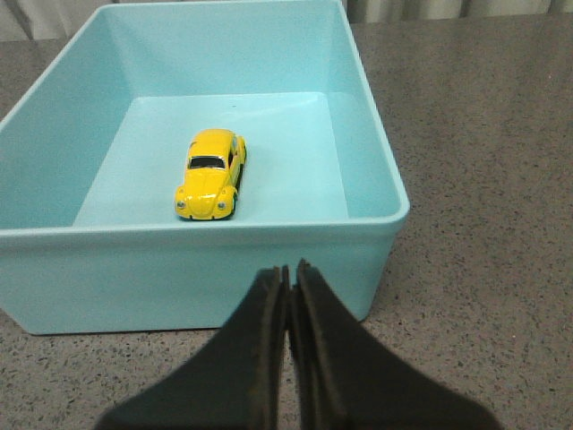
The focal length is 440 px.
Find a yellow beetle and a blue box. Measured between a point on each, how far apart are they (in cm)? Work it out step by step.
Yellow beetle: pixel (208, 193), depth: about 33.7 cm
Blue box: pixel (100, 255), depth: about 22.0 cm
Offset across the image: about 4.5 cm
Depth offset = 33.7 - 22.0 = 11.7 cm
Total distance = sqrt(offset across the image^2 + depth offset^2) = sqrt(4.5^2 + 11.7^2) = 12.5 cm
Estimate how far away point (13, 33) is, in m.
0.646
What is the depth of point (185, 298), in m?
0.251
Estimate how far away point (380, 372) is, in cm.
6.9
